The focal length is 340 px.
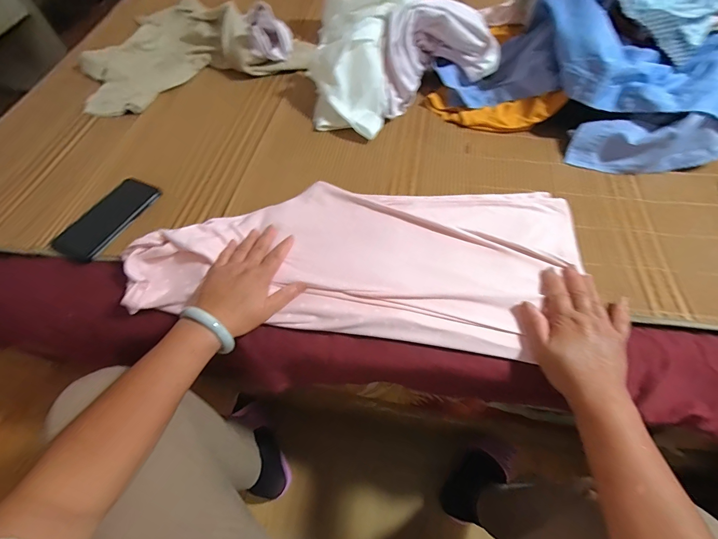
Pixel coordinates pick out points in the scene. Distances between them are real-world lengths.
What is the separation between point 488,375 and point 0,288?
768 mm

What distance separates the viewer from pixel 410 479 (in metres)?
0.728

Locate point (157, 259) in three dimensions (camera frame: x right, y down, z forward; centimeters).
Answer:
(-28.3, -1.4, 48.2)

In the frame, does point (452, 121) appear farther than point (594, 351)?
Yes

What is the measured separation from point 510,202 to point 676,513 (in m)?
0.399

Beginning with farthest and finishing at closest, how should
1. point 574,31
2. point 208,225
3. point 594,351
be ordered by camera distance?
point 574,31 → point 208,225 → point 594,351

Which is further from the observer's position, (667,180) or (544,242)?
(667,180)

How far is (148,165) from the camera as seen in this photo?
0.618m

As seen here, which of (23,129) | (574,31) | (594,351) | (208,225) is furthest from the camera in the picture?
(23,129)

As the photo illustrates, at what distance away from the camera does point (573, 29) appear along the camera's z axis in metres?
0.552

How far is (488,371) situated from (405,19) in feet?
1.975

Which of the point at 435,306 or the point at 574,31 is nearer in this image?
the point at 435,306

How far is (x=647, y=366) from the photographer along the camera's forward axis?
0.411 m

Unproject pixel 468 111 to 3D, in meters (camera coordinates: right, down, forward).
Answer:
(0.207, -0.299, 0.647)

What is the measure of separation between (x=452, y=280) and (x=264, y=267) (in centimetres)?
25.5

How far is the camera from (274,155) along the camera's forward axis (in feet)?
2.008

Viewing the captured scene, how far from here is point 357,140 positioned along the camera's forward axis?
24.92 inches

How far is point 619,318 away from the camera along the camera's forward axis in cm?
41.5

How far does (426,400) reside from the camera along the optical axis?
0.522 metres

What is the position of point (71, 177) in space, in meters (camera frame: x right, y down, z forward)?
(-0.495, -0.159, 0.590)

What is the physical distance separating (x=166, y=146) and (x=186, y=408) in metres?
0.474

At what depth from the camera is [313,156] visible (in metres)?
0.615

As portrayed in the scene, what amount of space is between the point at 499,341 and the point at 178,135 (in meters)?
0.670
